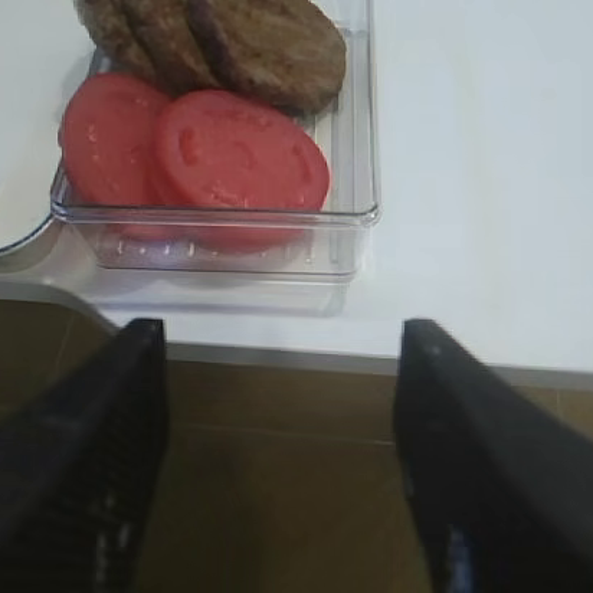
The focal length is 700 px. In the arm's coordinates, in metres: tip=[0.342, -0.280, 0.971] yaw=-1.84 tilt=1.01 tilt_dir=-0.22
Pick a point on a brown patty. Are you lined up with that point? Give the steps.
Brown patty: at (272, 46)
Going straight down, the gripper lands at: (313, 558)
Error right in the image ≈ -0.014 m
Error up in the image ≈ 0.230 m
Image right, in the arm's axes = (cos(yaw), sin(yaw)) = (cos(-1.84), sin(-1.84)) = (-0.266, -0.964)
Image up, in the arm's axes = (-sin(yaw), cos(yaw)) = (0.964, -0.266)
Move = error right · image right + error up · image up = -0.014 · (-0.266, -0.964) + 0.230 · (0.964, -0.266) = (0.225, -0.048) m
New position = tip + move = (0.342, -0.280) + (0.225, -0.048) = (0.567, -0.328) m
Distance to move = √(0.225² + (-0.048)²) = 0.230 m
Lined up (within 0.02 m)? 0.230 ≥ 0.02, so no
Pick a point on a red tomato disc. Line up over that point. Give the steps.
Red tomato disc: at (112, 111)
Going straight down, the gripper lands at: (313, 558)
Error right in the image ≈ -0.083 m
Error up in the image ≈ 0.174 m
Image right, in the arm's axes = (cos(yaw), sin(yaw)) = (cos(-1.84), sin(-1.84)) = (-0.266, -0.964)
Image up, in the arm's axes = (-sin(yaw), cos(yaw)) = (0.964, -0.266)
Move = error right · image right + error up · image up = -0.083 · (-0.266, -0.964) + 0.174 · (0.964, -0.266) = (0.190, 0.034) m
New position = tip + move = (0.342, -0.280) + (0.190, 0.034) = (0.532, -0.246) m
Distance to move = √(0.190² + 0.034²) = 0.193 m
Lined up before moving (within 0.02 m)? 0.193 ≥ 0.02, so no
